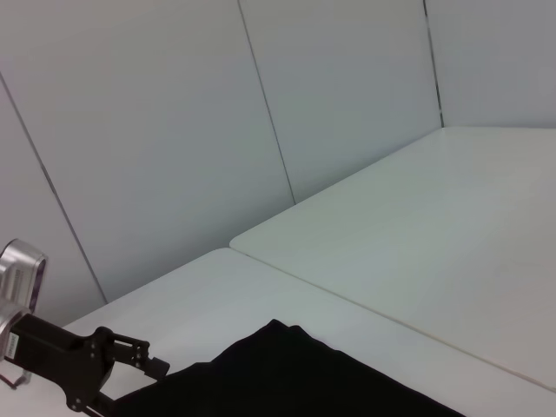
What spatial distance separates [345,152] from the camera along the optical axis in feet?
3.485

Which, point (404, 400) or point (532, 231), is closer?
point (404, 400)

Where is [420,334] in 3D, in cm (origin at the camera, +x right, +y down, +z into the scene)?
(14.0, 12.7, 54.2)

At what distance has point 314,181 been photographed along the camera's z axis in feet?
3.422

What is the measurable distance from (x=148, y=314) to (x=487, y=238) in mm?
472

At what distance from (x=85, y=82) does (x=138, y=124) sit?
0.324ft

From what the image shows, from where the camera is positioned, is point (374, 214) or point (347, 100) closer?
point (374, 214)

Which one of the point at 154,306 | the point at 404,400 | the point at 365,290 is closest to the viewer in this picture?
the point at 404,400

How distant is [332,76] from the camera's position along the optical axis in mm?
1003

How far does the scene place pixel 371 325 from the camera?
57.9 centimetres

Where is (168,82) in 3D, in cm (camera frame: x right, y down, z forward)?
(-18.7, -20.8, 85.9)

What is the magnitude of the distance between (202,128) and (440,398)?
1.988 ft

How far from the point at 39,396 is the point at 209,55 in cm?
56.7

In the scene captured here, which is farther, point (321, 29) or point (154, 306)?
point (321, 29)

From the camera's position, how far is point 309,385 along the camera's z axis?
507mm

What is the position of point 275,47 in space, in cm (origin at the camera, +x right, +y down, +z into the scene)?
(-1.3, -28.8, 93.5)

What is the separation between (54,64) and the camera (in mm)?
774

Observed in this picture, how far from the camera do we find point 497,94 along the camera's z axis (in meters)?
1.020

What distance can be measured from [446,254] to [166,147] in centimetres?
48.1

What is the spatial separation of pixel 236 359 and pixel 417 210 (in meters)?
0.387

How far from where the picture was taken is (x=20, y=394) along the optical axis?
0.647m

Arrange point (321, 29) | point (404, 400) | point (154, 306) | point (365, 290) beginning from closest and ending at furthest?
point (404, 400), point (365, 290), point (154, 306), point (321, 29)

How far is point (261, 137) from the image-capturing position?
0.963 meters
